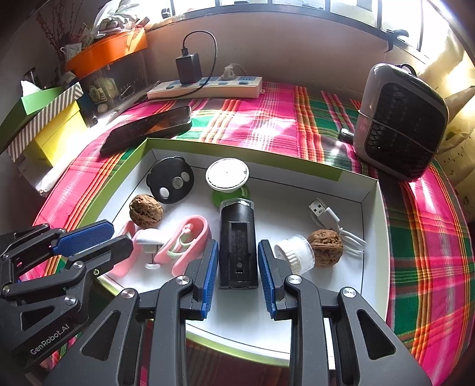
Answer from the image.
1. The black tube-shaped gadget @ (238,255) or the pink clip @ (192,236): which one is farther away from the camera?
pink clip
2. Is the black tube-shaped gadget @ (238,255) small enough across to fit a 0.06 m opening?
Yep
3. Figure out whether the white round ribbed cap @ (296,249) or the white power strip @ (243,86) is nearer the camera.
white round ribbed cap
